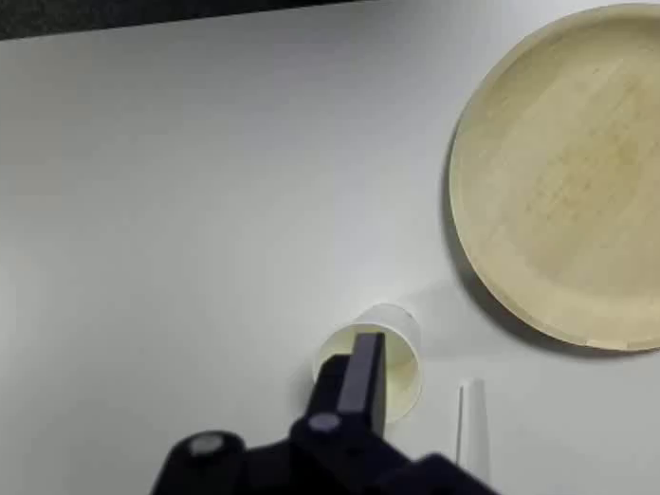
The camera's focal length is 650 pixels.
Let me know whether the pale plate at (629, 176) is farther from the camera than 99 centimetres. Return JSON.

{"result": false}

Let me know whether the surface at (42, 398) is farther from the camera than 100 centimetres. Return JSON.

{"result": false}

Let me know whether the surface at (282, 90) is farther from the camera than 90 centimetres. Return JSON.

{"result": false}

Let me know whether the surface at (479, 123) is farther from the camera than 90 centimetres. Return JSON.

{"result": false}

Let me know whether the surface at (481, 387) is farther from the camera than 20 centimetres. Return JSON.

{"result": true}

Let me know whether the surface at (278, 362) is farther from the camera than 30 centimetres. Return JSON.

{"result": true}

